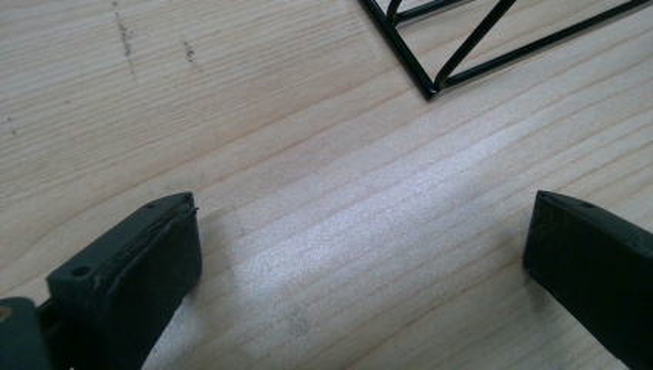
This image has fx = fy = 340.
(1) 0.08 m: is the point at (194, 96) farther than that from the camera?
Solution: Yes
(2) The point at (324, 279) — depth?
Solution: Approximately 0.098 m
(3) The point at (602, 199) — depth?
Solution: Approximately 0.105 m
